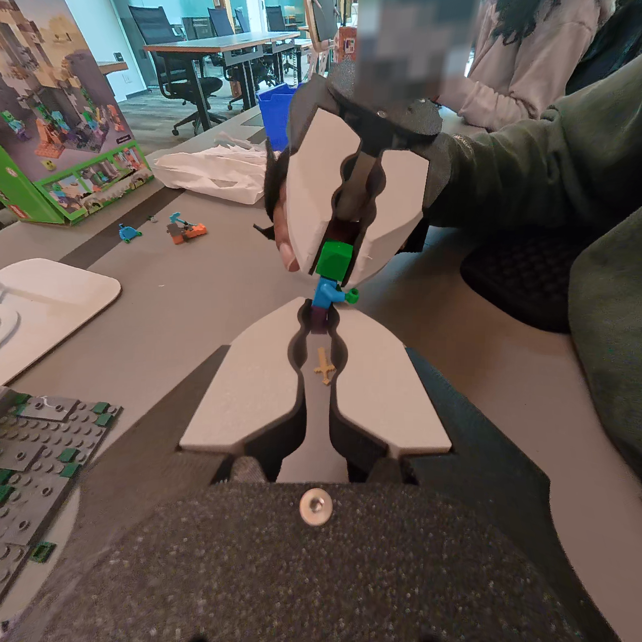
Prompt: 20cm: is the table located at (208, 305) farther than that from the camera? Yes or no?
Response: Yes.

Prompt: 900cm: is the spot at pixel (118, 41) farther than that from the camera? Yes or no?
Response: No.

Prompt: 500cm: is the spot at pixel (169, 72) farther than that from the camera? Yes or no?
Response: No.

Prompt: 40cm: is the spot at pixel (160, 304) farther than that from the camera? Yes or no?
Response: No.

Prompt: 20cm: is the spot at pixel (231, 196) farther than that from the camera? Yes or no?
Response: Yes.

